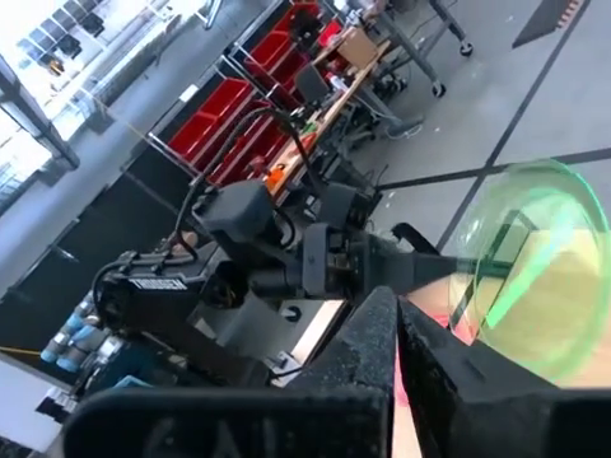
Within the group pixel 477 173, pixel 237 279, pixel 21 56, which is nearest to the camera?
pixel 237 279

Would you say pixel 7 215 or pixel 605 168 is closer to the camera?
pixel 605 168

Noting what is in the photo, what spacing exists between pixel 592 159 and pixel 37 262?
14.354 feet

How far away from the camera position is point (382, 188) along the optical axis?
129.59 inches

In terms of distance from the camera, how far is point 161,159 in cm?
428.3

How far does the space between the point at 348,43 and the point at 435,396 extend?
3.563m

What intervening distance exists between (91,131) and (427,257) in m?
4.514

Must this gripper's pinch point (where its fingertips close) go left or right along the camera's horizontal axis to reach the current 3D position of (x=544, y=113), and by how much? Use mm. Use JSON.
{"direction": "right", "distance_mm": 1311}

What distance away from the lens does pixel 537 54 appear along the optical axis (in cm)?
264.8

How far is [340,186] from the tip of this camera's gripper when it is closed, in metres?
0.303

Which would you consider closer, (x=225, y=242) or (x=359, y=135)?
(x=225, y=242)

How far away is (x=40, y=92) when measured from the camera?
389.9 centimetres

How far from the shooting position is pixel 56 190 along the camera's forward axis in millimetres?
4134

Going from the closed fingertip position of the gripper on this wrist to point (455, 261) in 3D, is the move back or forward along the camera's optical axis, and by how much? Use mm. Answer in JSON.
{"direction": "forward", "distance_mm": 233}

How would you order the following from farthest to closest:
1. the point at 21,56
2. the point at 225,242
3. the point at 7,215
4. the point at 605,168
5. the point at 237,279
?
the point at 7,215 → the point at 21,56 → the point at 605,168 → the point at 237,279 → the point at 225,242

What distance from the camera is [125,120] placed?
4.255 meters

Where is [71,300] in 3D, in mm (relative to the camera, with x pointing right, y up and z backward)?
(-2133, -664, -4019)

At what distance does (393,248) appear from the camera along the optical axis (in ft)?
1.175

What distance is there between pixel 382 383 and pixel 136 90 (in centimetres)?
474.7

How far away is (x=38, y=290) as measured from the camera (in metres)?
3.965

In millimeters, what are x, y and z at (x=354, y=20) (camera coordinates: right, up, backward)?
(397, 1664, -3280)

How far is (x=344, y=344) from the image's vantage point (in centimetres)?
7.3

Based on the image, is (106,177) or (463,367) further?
(106,177)

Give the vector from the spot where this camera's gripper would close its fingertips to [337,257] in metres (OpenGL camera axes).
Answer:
(0.004, -0.003, -0.210)

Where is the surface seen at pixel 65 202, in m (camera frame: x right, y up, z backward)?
(-2.252, 0.245, -4.144)

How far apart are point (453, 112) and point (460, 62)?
35.08 inches

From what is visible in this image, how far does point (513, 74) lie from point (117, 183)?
3600 millimetres
